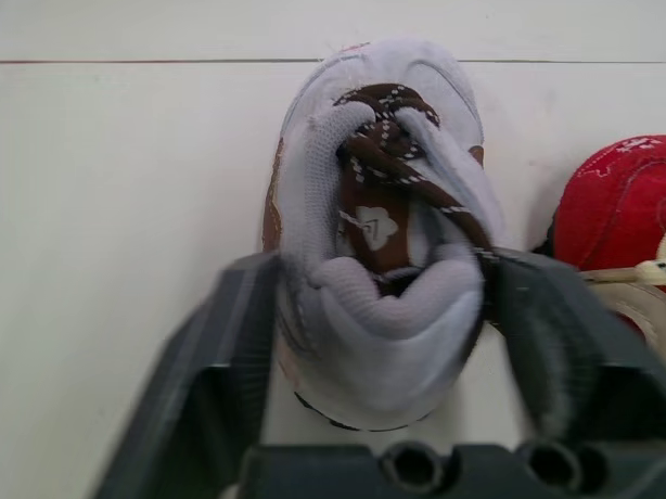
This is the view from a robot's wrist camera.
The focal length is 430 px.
What's the spatial distance between point (354, 97) and point (411, 212)?
(1) 348 millimeters (2) 33 millimeters (3) 72 millimeters (4) 159 millimeters
=> (2) 33 millimeters
point (354, 97) vs point (347, 319), which is further away
(1) point (354, 97) (2) point (347, 319)
=> (1) point (354, 97)
Q: distance between point (449, 176) and point (316, 97)?
(1) 25 millimeters (2) 46 millimeters
=> (2) 46 millimeters
How far off is point (449, 176) from whoever took this picture?
(1) 170 millimeters (2) 100 millimeters
=> (2) 100 millimeters
Any idea how far point (549, 132) is from point (347, 319)?
(1) 148 millimeters (2) 271 millimeters
=> (1) 148 millimeters
From the camera's viewpoint, is point (549, 132) closer in than point (411, 212)?
(1) Yes (2) No
=> (2) No
